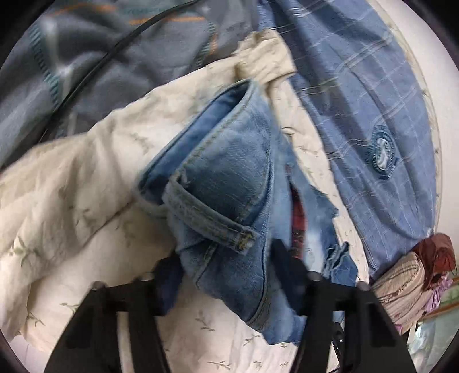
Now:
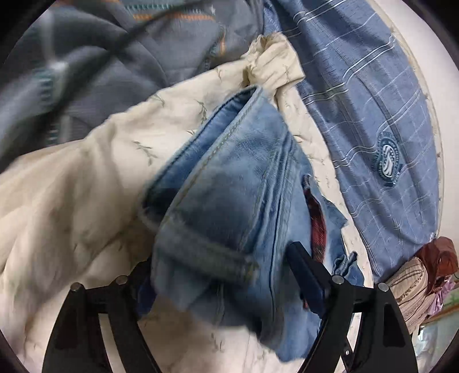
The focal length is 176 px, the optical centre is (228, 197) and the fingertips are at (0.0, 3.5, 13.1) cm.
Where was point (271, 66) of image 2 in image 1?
[261, 62]
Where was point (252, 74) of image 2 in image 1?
[241, 70]
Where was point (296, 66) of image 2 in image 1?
[286, 61]
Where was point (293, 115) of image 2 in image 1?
[285, 108]
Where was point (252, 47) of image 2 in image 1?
[244, 44]
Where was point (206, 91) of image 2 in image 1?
[198, 87]
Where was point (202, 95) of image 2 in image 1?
[194, 91]
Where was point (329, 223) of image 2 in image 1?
[319, 212]
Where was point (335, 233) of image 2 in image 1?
[325, 222]
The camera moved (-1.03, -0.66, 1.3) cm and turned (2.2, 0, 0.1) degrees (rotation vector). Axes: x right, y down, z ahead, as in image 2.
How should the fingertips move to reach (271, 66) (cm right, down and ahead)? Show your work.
Same point in image 1: (261, 62)
Lens distortion: too large to triangulate
Depth ~ 16.1 cm
Right of the camera ~ 5.0 cm
Down from the camera ~ -15.3 cm
Offset = (right, down, depth) - fingertips = (5.0, -15.3, 16.1) - (0.0, 3.5, 13.1) = (5.0, -18.8, 3.0) cm
Between the fingers? no
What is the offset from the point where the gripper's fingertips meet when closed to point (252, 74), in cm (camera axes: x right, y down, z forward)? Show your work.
Same point in image 1: (241, 70)
Lens distortion: too large to triangulate
Depth ~ 16.3 cm
Right of the camera ~ 2.6 cm
Down from the camera ~ -13.9 cm
Offset = (right, down, depth) - fingertips = (2.6, -13.9, 16.3) - (0.0, 3.5, 13.1) = (2.6, -17.4, 3.2) cm
Between the fingers? no
